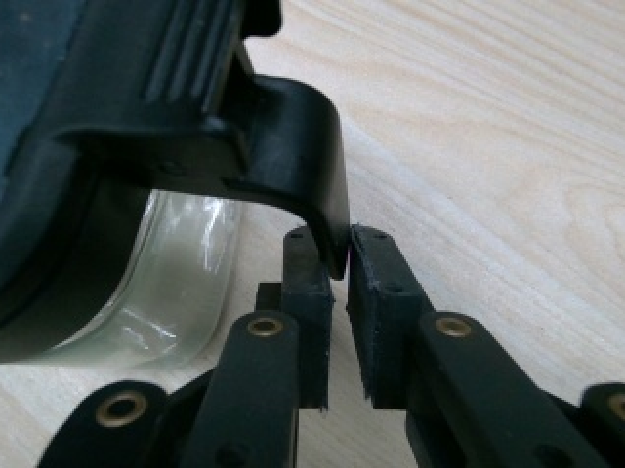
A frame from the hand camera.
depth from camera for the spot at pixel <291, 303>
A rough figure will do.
Approximately 0.08 m
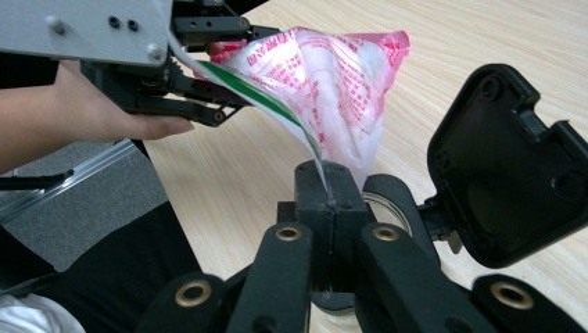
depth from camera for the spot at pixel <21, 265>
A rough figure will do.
Approximately 0.35 m
